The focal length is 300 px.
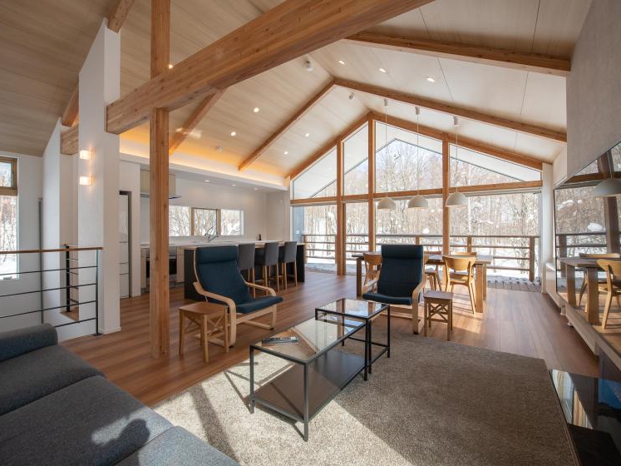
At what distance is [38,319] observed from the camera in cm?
600

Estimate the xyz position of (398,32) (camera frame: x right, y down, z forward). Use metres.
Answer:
(1.13, -2.55, 3.84)

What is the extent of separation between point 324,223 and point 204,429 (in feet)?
25.3

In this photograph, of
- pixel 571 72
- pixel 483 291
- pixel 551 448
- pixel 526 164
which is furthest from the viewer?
pixel 526 164

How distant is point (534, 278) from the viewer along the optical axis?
6498mm

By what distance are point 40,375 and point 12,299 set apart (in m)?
5.72

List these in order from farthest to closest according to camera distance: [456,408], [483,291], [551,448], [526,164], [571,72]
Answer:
[526,164] → [483,291] → [571,72] → [456,408] → [551,448]

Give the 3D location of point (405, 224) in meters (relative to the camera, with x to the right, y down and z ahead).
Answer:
(2.49, -0.23, 7.89)

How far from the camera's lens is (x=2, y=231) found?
5.67 metres

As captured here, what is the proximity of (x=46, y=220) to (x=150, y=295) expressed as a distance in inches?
176

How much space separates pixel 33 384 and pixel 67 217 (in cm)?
500

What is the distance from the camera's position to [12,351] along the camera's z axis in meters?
1.98

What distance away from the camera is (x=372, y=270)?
5920 millimetres

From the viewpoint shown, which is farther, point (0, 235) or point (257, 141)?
point (257, 141)

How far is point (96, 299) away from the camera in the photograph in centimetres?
387

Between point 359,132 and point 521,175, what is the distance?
4100 millimetres

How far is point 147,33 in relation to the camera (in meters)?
4.50

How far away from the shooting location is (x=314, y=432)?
1.87 metres

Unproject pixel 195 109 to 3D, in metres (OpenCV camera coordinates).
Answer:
(-2.21, -2.39, 5.95)

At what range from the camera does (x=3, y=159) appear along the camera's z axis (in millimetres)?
5682

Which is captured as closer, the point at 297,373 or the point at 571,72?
the point at 297,373

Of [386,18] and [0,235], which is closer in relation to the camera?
[386,18]

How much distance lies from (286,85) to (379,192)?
11.4 ft
